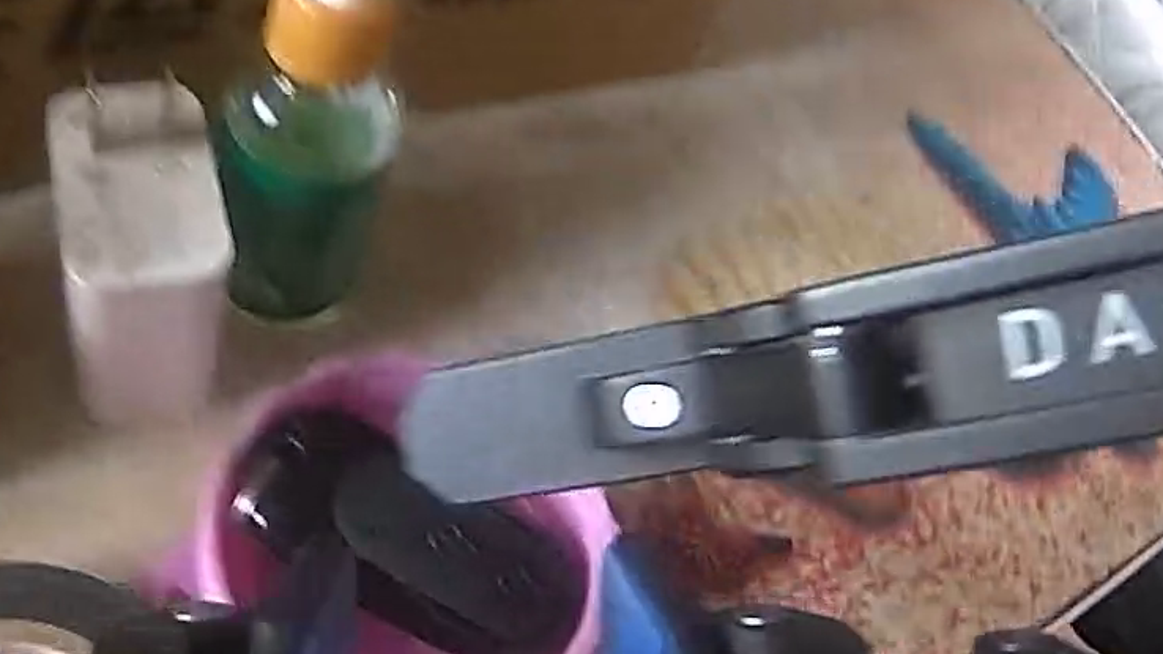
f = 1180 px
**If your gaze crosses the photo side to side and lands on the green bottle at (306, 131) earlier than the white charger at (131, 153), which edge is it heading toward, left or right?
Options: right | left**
left

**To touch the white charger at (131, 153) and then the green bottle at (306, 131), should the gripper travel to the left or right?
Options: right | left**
right

